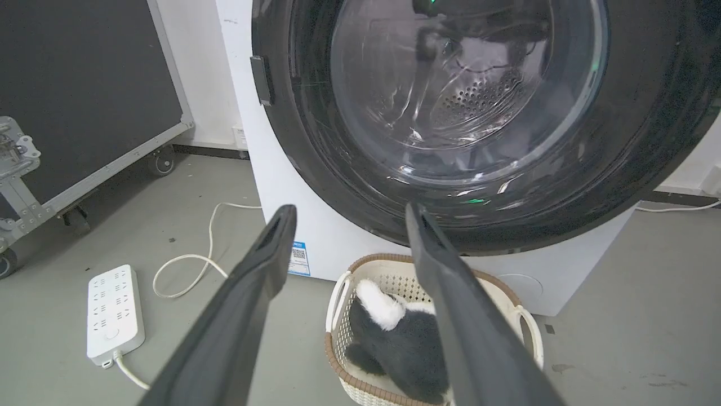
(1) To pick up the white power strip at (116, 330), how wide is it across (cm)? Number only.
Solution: 11.2
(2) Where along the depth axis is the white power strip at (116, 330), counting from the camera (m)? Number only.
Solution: 0.538
